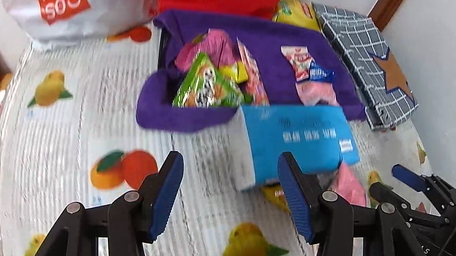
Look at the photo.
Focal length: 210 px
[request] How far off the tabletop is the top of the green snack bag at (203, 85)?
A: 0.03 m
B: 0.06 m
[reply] B: 0.06 m
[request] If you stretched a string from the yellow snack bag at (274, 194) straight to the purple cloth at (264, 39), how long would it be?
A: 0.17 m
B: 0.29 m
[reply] B: 0.29 m
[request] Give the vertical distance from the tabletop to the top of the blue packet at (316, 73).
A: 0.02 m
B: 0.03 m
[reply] B: 0.03 m
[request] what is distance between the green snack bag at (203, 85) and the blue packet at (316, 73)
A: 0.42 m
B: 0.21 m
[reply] B: 0.21 m
